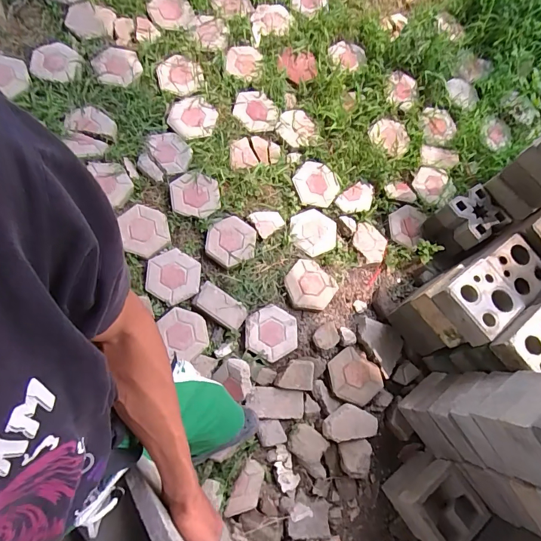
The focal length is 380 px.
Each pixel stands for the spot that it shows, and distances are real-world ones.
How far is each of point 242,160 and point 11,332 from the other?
58.79 inches

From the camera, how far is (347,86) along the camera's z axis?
1.771 metres

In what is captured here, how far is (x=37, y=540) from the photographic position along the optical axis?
1.030ft

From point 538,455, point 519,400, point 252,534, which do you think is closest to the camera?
point 538,455

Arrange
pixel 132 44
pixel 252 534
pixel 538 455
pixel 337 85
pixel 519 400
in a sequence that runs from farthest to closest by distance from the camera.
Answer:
pixel 337 85, pixel 132 44, pixel 252 534, pixel 519 400, pixel 538 455

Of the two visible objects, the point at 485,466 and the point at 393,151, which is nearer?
the point at 485,466

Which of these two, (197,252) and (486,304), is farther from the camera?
(197,252)

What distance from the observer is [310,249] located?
1536 millimetres

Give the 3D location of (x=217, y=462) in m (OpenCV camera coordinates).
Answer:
(-0.181, 0.651, 1.288)

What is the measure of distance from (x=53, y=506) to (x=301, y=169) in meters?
1.507

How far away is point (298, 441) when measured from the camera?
4.461ft

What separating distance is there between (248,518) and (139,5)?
1.945 m

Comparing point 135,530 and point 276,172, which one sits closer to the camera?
point 135,530

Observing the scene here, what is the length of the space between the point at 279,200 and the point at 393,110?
2.302 feet

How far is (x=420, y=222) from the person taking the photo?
164.5 centimetres

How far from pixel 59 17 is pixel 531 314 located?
6.511 ft

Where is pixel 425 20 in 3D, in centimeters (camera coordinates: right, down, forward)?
(74.8, -120.9, 183.4)

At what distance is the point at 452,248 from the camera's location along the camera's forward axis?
1.534 metres

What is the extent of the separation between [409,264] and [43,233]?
1596mm

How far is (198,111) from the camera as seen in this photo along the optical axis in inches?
62.58

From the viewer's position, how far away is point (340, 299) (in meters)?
1.540

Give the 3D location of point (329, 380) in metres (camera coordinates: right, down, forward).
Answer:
(0.222, 0.412, 1.419)

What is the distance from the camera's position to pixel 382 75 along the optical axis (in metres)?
1.782
